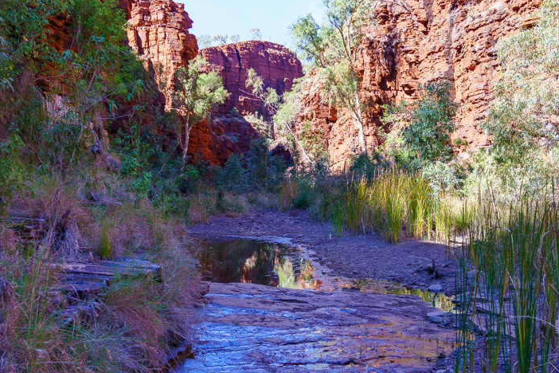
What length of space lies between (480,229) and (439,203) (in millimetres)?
6790

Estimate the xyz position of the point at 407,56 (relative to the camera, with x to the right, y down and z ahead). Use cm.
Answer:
(656, -661, 2604)

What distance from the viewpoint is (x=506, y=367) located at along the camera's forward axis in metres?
2.67

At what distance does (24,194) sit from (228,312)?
2.42 m

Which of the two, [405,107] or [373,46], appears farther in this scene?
[373,46]

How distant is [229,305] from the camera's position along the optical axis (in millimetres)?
5736

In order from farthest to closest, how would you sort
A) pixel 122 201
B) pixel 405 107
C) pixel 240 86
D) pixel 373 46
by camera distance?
pixel 240 86 > pixel 373 46 > pixel 405 107 > pixel 122 201

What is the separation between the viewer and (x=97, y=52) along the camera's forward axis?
869 centimetres

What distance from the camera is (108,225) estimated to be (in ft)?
17.3

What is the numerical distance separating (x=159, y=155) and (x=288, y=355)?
14.9 meters

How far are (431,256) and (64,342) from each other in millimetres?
7098

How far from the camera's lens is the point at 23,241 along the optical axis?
379 centimetres

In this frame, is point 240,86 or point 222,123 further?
point 240,86

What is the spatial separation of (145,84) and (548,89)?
1353 cm

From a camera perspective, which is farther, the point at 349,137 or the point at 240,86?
the point at 240,86

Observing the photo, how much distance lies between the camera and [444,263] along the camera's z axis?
793cm

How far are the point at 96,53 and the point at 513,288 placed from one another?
801 centimetres

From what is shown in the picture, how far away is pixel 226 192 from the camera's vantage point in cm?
2336

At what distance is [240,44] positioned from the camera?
68233 millimetres

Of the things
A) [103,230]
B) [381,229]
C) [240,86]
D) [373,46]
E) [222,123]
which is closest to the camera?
[103,230]

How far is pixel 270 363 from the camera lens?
12.7 feet

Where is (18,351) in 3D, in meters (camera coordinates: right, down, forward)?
(-1.25, 0.79, 2.35)

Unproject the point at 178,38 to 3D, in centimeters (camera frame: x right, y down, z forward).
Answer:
(-841, -1225, 4222)
